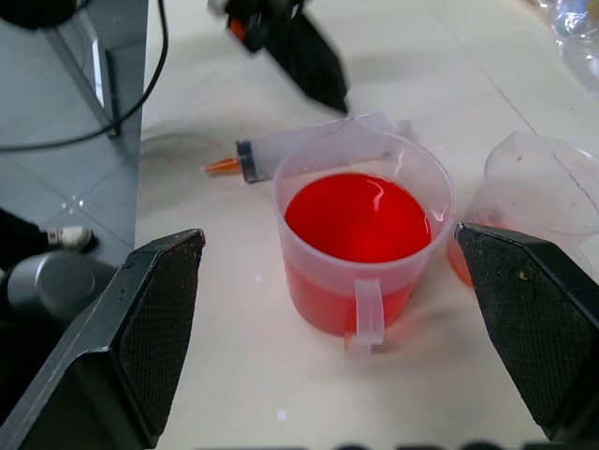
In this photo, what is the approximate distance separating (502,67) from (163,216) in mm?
405

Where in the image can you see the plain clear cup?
[537,187]

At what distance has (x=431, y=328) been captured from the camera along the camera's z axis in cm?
24.5

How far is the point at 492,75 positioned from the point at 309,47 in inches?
10.33

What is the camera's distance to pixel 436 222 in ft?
0.674

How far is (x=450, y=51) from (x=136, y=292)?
1.602 ft

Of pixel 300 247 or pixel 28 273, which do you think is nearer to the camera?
pixel 300 247

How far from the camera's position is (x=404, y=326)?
0.247 m

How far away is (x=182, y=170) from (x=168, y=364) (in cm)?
28.5

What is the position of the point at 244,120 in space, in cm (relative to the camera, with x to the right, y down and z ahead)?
(-5.2, -10.2, 36.9)

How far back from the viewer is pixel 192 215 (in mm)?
307

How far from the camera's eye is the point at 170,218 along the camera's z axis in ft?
1.004

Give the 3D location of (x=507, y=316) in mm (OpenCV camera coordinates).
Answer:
(46, 20, 79)

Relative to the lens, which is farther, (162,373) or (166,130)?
(166,130)

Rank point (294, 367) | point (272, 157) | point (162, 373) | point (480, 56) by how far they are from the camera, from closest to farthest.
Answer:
point (162, 373), point (294, 367), point (272, 157), point (480, 56)

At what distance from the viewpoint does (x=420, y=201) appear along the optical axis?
216 mm

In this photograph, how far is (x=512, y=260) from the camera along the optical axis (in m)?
0.078

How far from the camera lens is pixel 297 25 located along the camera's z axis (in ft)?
0.844

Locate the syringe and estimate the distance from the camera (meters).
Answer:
(309,145), 0.212 meters
